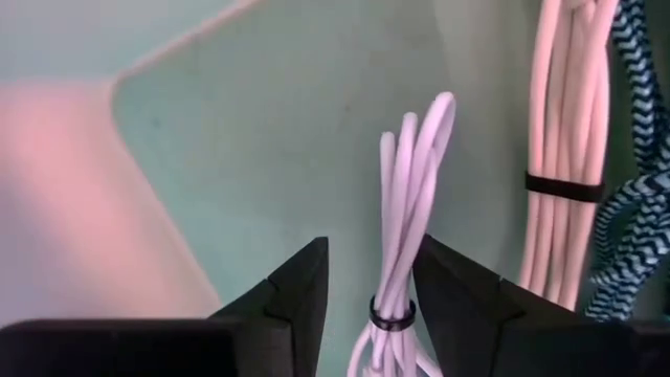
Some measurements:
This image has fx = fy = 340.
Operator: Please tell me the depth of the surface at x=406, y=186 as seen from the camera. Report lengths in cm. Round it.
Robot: Roughly 9 cm.
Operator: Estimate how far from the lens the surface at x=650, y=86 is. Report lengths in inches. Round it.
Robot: Looks like 3 in.
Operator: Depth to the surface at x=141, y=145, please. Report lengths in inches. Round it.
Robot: 5 in.
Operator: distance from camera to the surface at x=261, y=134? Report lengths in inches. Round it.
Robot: Maybe 5 in.
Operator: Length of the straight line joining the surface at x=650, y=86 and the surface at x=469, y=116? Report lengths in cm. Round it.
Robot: Straight line: 4 cm.
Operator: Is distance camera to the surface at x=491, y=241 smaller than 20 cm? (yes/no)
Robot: yes
